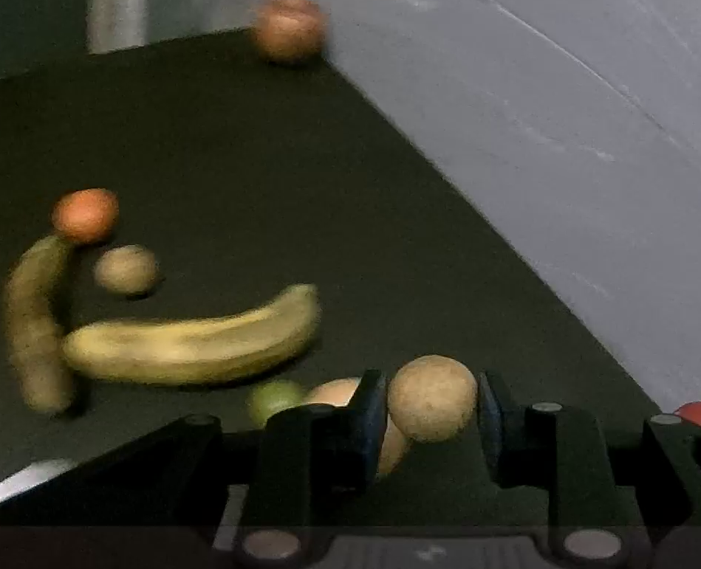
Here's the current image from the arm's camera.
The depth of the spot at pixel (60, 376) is 22.9 cm.
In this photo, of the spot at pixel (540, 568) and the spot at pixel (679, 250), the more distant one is the spot at pixel (679, 250).
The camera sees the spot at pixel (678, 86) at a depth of 23.5 cm.
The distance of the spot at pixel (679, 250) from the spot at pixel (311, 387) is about 21.8 cm.
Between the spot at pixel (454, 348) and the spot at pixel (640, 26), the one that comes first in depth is the spot at pixel (640, 26).
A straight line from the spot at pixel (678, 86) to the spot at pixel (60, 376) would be 33.8 cm long.
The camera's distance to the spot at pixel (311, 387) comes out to 27.9 cm.
